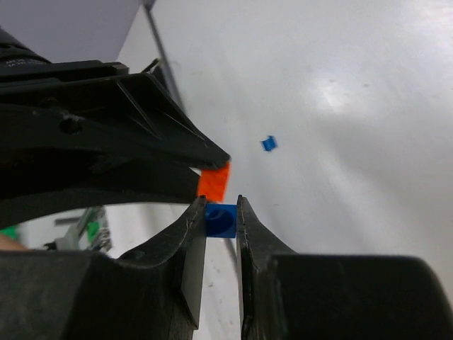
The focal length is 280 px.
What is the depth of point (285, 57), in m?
0.360
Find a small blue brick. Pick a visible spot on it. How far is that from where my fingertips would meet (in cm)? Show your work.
Where the fingertips would meet: at (222, 203), depth: about 14.9 cm
Small blue brick: at (221, 215), depth: about 12.4 cm
Forward = object depth - fingertip depth = 12.4 - 14.9 = -2.5 cm
Right of the fingertips: about 0.0 cm
Down from the fingertips: about 0.2 cm
Distance = sqrt(forward^2 + right^2 + down^2) = sqrt((-2.5)^2 + 0.0^2 + 0.2^2) = 2.5 cm
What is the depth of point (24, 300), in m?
0.030
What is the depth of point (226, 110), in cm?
44.9
